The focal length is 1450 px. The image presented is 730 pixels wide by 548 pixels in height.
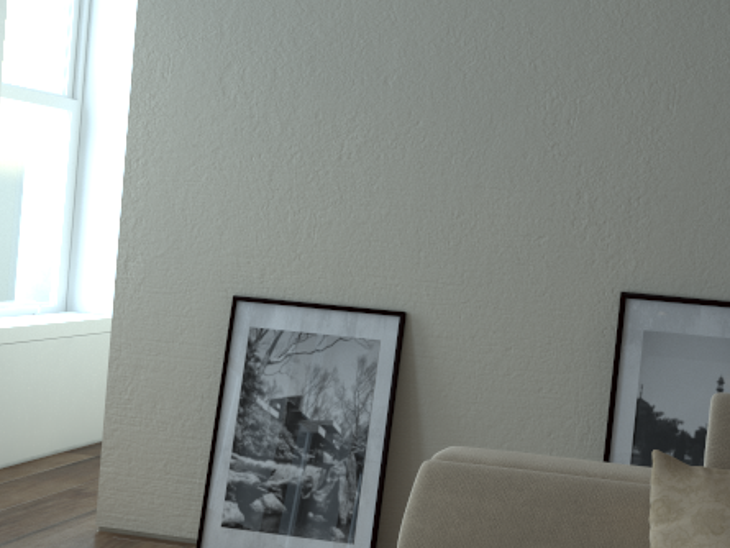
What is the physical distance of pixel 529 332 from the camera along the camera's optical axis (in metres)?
5.43

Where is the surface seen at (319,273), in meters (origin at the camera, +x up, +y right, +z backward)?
(0.00, -0.17, -5.67)

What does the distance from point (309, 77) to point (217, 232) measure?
71cm

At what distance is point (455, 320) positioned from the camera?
18.1ft

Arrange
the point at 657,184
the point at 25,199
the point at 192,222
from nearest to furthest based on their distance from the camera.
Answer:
the point at 657,184, the point at 192,222, the point at 25,199

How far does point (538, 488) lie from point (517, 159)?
1.88 meters

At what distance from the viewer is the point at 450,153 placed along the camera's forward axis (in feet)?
18.1

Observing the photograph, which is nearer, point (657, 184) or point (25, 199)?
point (657, 184)

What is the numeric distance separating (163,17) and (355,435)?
182 centimetres

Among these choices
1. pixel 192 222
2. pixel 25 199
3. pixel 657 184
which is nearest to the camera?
pixel 657 184

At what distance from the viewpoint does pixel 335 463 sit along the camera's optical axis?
5.53m

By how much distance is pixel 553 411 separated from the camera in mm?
5403

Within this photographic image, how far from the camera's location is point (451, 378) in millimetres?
5515

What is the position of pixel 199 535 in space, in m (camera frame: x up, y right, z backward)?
(-0.99, -0.62, -5.63)

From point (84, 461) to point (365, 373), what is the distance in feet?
7.92

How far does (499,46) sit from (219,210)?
1280mm

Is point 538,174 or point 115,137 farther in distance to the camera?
point 115,137

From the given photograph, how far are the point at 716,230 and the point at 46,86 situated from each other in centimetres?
412

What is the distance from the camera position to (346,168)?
18.5 feet

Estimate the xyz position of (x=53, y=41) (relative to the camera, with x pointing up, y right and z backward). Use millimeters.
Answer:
(1247, -1662, -7960)

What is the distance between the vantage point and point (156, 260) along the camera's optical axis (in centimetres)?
586

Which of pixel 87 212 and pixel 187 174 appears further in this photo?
pixel 87 212

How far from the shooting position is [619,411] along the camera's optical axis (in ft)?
17.2
